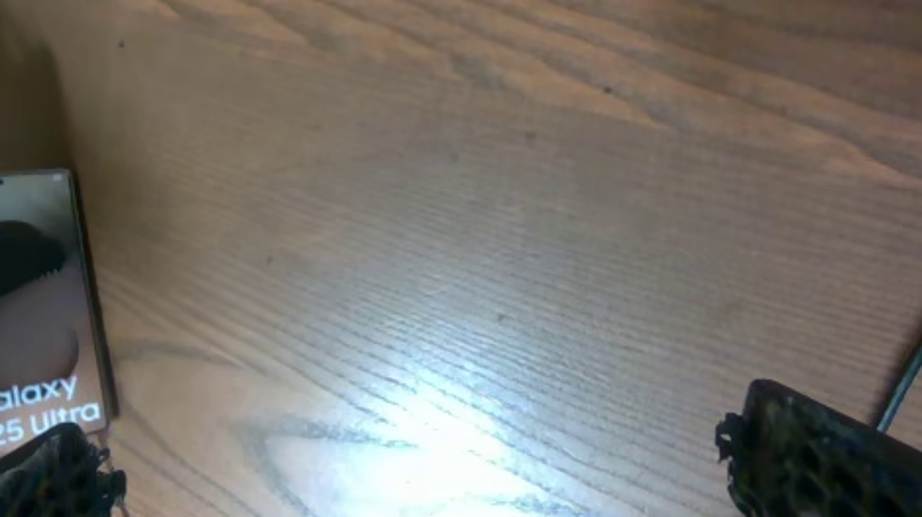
What is the separation between the fingertips and the phone at pixel (26, 346)? Give it in millimetres. Tell me briefly.
Answer: roughly 349 millimetres
